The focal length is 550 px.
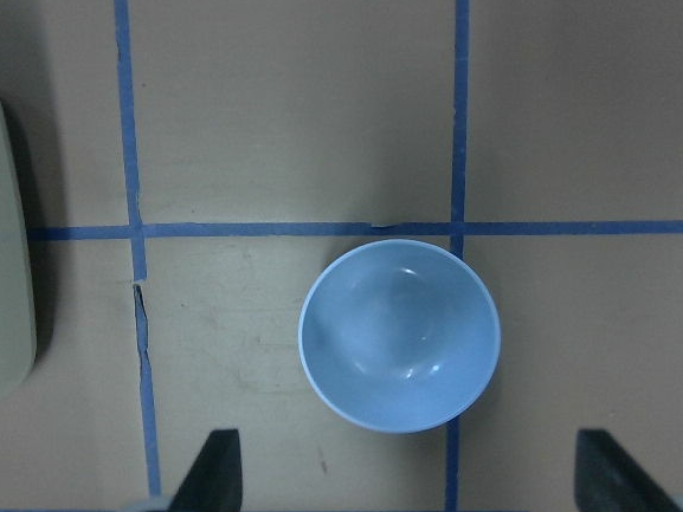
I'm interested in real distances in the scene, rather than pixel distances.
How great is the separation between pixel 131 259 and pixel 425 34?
27.7 cm

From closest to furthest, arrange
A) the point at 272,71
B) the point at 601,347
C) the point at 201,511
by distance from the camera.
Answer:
the point at 201,511 → the point at 272,71 → the point at 601,347

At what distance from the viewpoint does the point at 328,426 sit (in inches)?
17.63

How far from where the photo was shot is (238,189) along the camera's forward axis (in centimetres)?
41.6

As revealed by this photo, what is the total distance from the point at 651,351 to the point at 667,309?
0.117 feet

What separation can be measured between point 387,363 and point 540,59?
0.826 feet

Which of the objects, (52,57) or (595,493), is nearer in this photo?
(595,493)

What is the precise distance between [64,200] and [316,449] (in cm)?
27.9

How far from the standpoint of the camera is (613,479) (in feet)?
0.402

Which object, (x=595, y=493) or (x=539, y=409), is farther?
(x=539, y=409)

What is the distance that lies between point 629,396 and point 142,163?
421 millimetres

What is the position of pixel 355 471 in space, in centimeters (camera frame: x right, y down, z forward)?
(1.2, 17.9, 45.3)

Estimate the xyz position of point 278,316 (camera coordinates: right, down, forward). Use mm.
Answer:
(-50, 48, 433)

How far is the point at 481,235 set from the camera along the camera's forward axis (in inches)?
16.50

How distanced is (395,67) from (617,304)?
24.7 cm

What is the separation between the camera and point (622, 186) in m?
0.409

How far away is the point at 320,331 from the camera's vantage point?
404 millimetres

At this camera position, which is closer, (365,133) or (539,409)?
(365,133)

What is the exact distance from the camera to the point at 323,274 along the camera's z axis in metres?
0.373

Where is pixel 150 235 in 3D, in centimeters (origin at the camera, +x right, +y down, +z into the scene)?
(-14.6, -1.5, 42.3)

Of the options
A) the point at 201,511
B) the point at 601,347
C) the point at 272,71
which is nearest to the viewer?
the point at 201,511

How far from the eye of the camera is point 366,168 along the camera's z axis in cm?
41.2

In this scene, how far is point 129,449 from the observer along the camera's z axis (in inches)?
17.81
